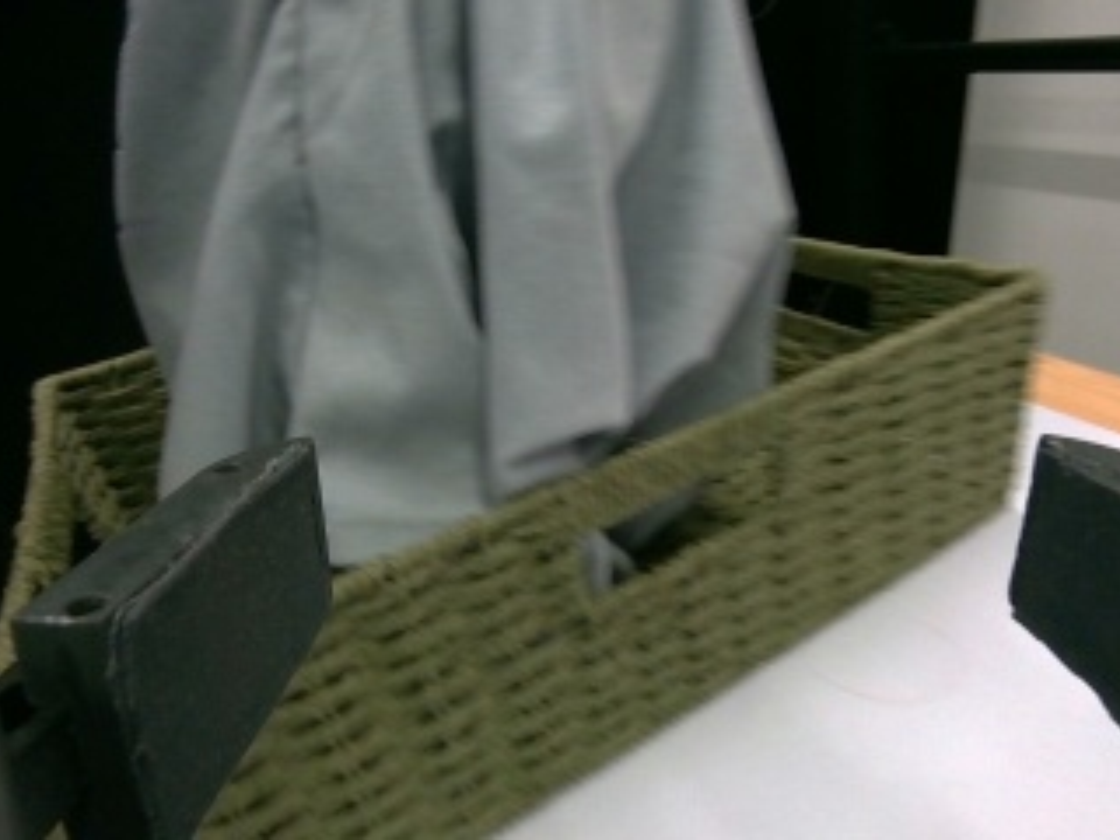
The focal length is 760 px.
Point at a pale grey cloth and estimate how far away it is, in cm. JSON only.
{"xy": [453, 201], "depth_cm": 21.1}
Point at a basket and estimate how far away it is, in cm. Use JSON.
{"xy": [488, 673], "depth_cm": 22.9}
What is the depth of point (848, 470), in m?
0.286
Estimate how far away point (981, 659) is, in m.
0.291
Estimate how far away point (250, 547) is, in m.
0.077
